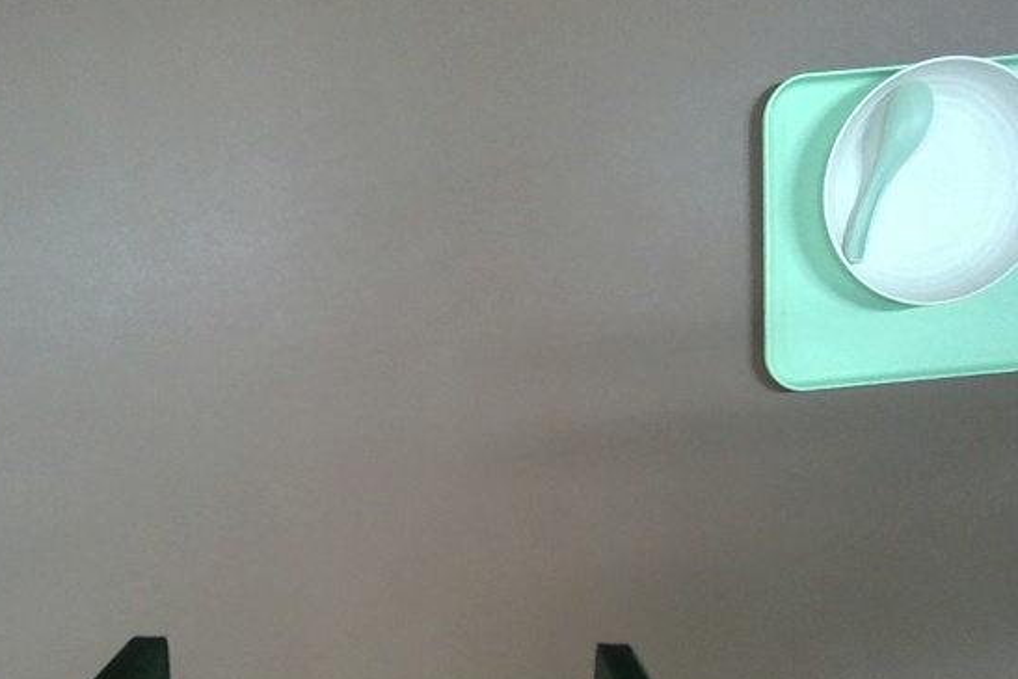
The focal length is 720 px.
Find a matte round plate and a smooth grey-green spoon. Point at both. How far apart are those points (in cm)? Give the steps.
Matte round plate: pixel (940, 244), depth ~ 61.1 cm
Smooth grey-green spoon: pixel (912, 101), depth ~ 58.0 cm
Offset in the image plane ~ 11.8 cm
Depth offset = 61.1 - 58.0 = 3.1 cm
Straight-line distance = sqrt(offset in the image plane**2 + depth offset**2) = sqrt(11.8**2 + 3.1**2) = 12.2 cm
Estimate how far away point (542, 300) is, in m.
0.627
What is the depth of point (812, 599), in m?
0.678
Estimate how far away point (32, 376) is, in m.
0.627
